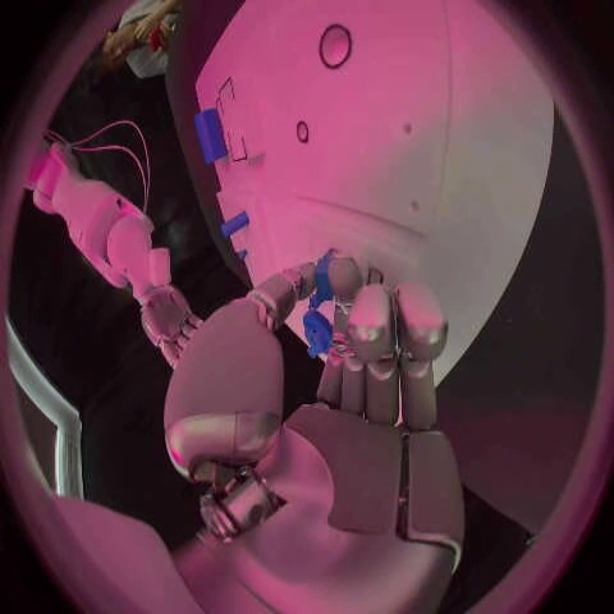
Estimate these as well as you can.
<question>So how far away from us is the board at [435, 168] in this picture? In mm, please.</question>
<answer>Its depth is about 56 mm.</answer>
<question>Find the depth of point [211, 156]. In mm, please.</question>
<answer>Estimated at 173 mm.</answer>
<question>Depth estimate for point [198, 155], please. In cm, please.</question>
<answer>29 cm from the camera.</answer>
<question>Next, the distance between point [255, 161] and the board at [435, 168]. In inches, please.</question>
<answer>Approximately 7 in.</answer>
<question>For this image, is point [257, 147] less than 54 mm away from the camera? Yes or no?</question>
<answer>No</answer>
